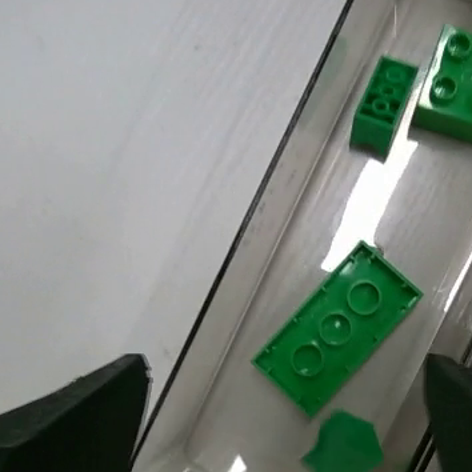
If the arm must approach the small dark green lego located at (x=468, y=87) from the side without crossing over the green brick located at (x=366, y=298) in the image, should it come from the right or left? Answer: right
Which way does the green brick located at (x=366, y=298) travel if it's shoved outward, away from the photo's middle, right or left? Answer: right
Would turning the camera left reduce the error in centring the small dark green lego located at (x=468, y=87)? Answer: no
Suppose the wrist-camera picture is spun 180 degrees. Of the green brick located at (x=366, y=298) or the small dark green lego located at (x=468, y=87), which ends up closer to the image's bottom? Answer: the small dark green lego
